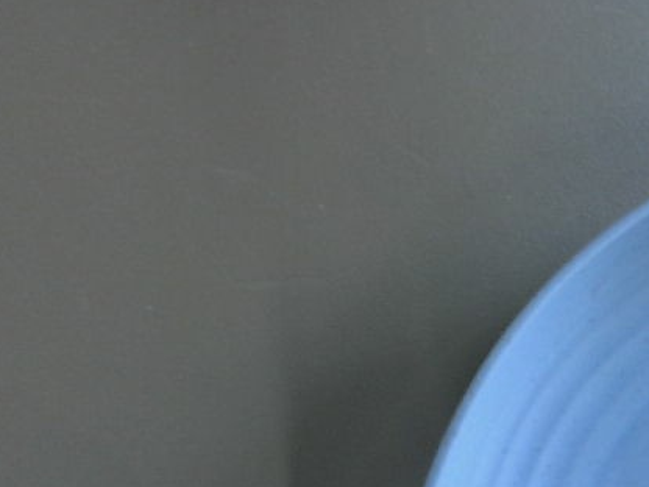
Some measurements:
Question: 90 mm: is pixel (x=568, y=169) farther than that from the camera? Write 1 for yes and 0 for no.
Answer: 1

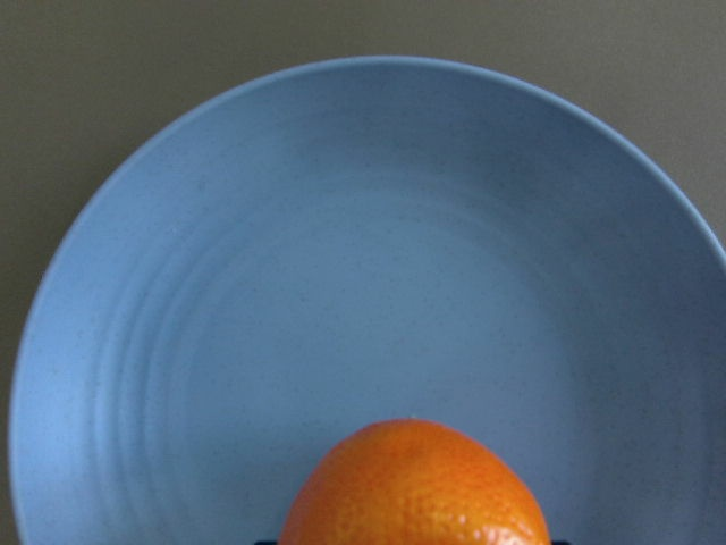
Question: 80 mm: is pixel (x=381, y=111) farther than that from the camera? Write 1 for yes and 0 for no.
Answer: 1

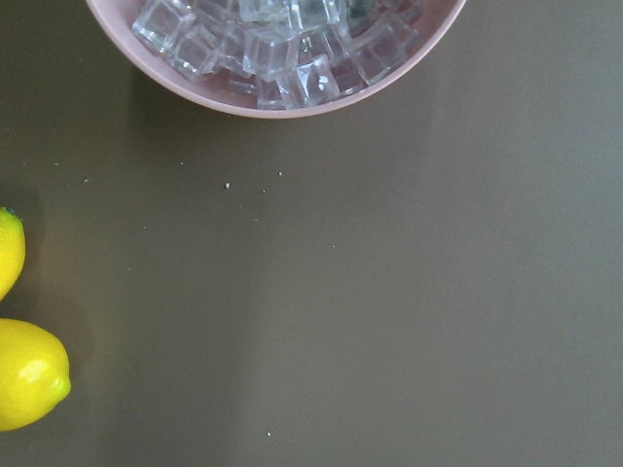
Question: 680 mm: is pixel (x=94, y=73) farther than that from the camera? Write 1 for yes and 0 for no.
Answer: 0

